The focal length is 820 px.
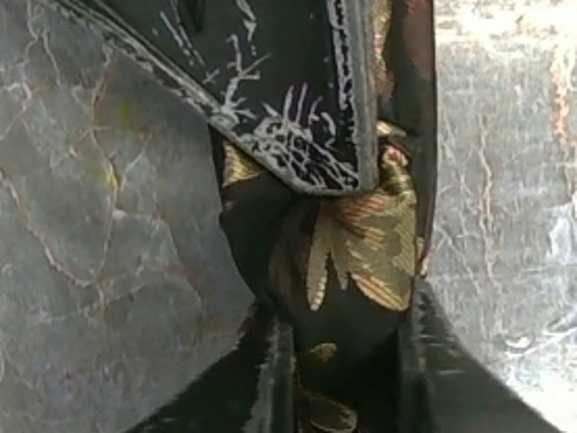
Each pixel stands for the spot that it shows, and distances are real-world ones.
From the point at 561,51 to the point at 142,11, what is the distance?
3.09 inches

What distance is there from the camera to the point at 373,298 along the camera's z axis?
126 millimetres

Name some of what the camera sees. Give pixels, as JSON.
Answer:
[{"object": "tie strip", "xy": [409, 9]}]

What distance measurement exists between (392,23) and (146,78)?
0.049 meters

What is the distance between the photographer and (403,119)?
0.135m

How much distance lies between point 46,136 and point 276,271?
5.7 cm

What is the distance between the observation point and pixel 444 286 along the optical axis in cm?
15.3

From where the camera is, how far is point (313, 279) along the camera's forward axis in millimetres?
128

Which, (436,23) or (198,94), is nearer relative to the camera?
(198,94)

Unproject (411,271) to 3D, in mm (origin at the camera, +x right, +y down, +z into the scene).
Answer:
(20, 9, 130)

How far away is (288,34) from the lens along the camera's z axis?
11.2 cm

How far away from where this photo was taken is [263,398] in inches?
3.65

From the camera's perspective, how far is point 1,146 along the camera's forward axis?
0.529 feet

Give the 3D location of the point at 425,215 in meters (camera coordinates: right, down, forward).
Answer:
(0.024, 0.000, 0.141)

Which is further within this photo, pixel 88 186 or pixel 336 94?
pixel 88 186

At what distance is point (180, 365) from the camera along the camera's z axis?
0.160 metres

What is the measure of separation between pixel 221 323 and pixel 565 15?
87mm
